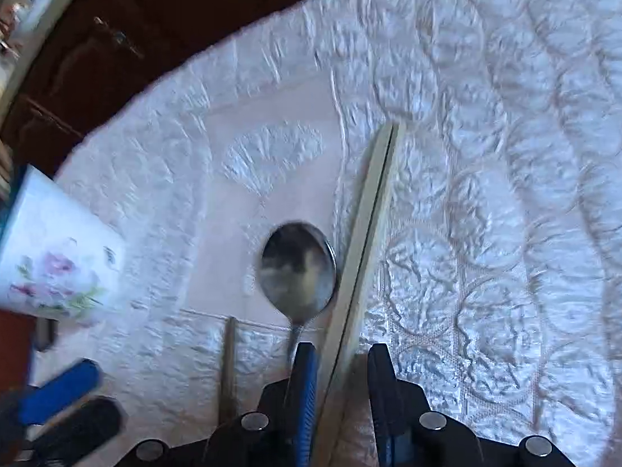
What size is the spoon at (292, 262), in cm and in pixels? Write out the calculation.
Physical size ~ 4.2 cm
Opposite edges: (274, 228), (319, 314)
Size in the image = sqrt((319 - 274)**2 + (314 - 228)**2) = 97 px
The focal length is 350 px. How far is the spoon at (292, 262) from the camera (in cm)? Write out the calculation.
Depth = focal length * physical size / size in the image = 350 * 4.2 / 97 = 15.2 cm
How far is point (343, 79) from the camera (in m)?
0.16
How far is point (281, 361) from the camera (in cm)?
14.9
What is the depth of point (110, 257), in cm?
24.3
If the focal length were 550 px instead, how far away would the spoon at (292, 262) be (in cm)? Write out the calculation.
Depth = focal length * physical size / size in the image = 550 * 4.2 / 97 = 23.8 cm
